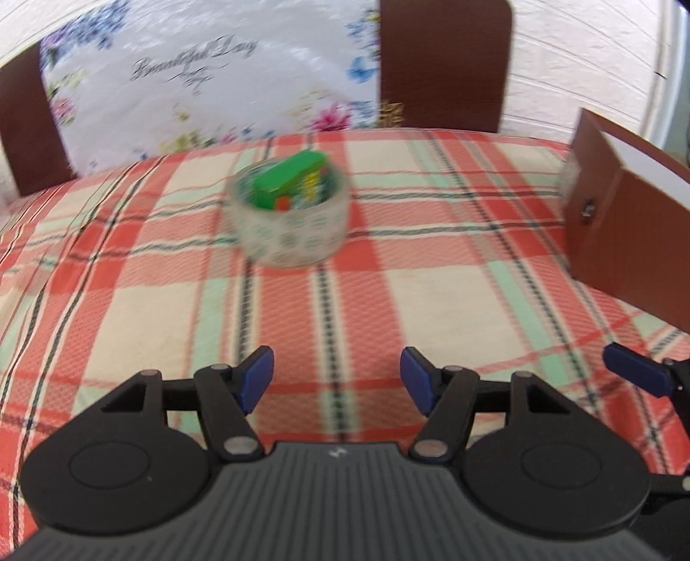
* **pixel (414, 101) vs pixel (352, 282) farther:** Pixel (414, 101)
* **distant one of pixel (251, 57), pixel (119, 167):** Pixel (119, 167)
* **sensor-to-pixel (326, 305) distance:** 187mm
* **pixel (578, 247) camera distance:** 195mm
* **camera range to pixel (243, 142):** 361mm
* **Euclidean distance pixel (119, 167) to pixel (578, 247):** 529mm
